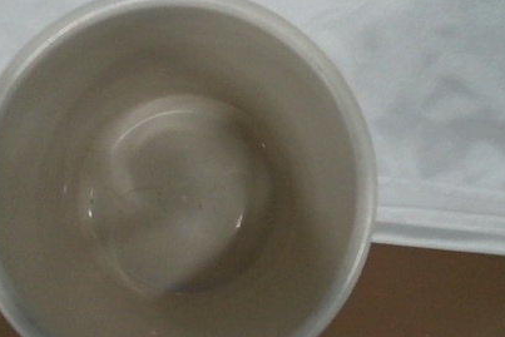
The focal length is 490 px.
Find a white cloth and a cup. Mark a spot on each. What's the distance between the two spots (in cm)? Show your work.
White cloth: at (470, 3), depth ≈ 26.7 cm
Cup: at (169, 202), depth ≈ 16.1 cm
Gap across the image ≈ 18.5 cm
Depth gap = 26.7 - 16.1 = 10.6 cm
Total distance = √(gap across the image² + depth gap²) = √(18.5² + 10.6²) = 21.3 cm
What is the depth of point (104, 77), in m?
0.131
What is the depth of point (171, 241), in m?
0.161
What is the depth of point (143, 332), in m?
0.130
